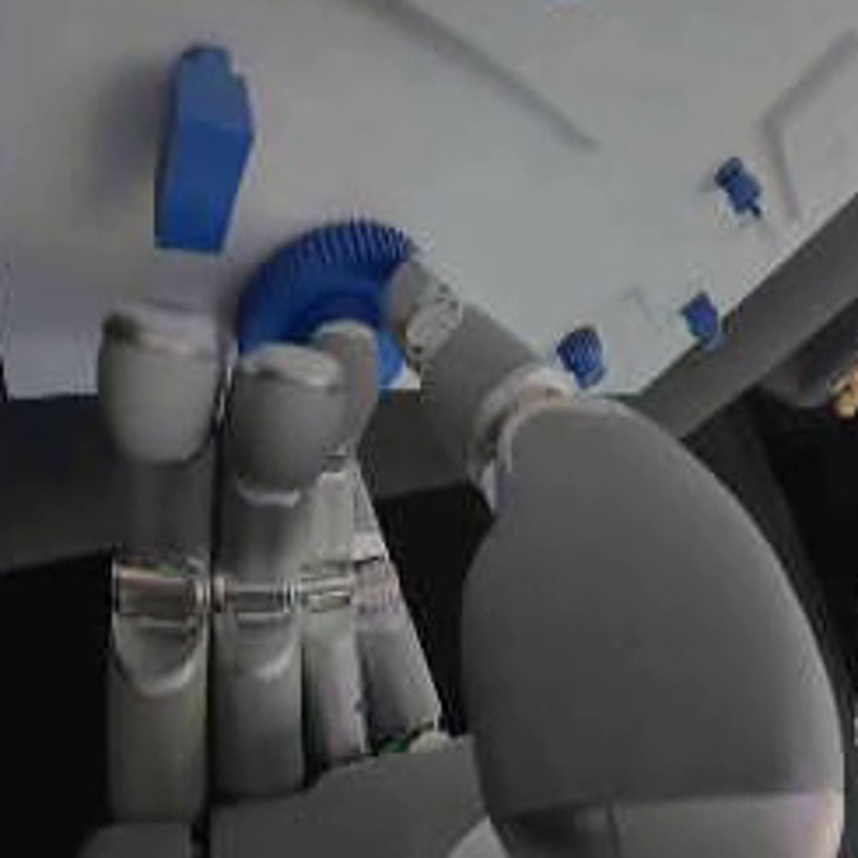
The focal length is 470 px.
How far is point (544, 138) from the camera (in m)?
0.12
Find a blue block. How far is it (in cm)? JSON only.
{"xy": [201, 148], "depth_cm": 5.8}
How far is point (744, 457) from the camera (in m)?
1.80
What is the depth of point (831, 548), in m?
1.94
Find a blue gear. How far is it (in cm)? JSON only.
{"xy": [323, 278], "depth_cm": 11.3}
